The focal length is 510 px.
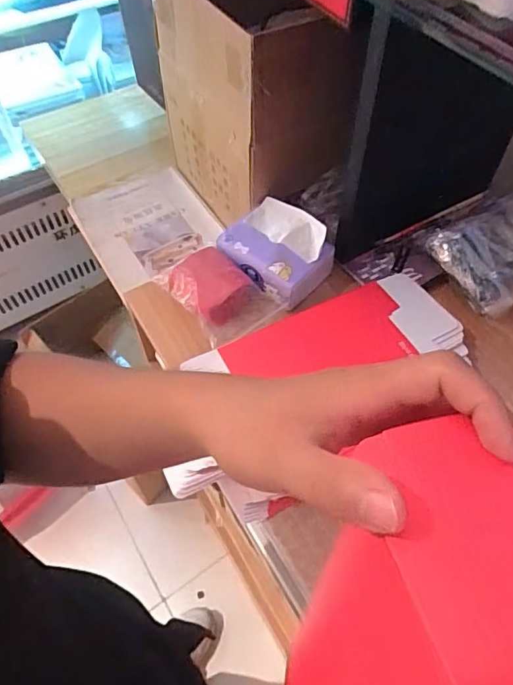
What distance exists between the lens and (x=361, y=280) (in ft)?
2.343

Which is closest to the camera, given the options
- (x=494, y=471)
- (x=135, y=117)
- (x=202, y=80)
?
(x=494, y=471)

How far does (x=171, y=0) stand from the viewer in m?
0.597

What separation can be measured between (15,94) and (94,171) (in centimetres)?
54.7

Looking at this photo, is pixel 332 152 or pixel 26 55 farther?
pixel 26 55

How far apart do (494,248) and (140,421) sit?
0.580 meters

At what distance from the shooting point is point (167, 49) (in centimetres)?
71.0

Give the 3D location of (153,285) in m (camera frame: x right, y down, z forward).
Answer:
(-0.138, -0.079, 0.689)

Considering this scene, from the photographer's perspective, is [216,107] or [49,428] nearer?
[49,428]

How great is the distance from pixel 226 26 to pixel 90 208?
415mm

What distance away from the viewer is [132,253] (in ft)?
2.678

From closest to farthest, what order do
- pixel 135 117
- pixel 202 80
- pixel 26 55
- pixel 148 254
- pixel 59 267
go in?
pixel 202 80, pixel 148 254, pixel 135 117, pixel 26 55, pixel 59 267

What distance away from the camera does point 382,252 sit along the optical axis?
0.727m

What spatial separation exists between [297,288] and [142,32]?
47.5 cm

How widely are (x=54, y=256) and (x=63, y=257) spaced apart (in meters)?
0.027

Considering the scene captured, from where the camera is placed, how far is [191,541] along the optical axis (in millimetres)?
1295

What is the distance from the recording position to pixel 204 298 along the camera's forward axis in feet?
2.135

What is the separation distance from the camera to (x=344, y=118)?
62.9 centimetres

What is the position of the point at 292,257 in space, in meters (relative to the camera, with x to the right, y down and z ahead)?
(0.048, -0.112, 0.657)

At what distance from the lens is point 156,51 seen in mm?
739

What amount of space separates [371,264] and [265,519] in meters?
0.377

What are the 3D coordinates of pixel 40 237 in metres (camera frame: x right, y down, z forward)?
(-0.558, -0.275, 1.324)

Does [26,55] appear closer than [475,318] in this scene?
No
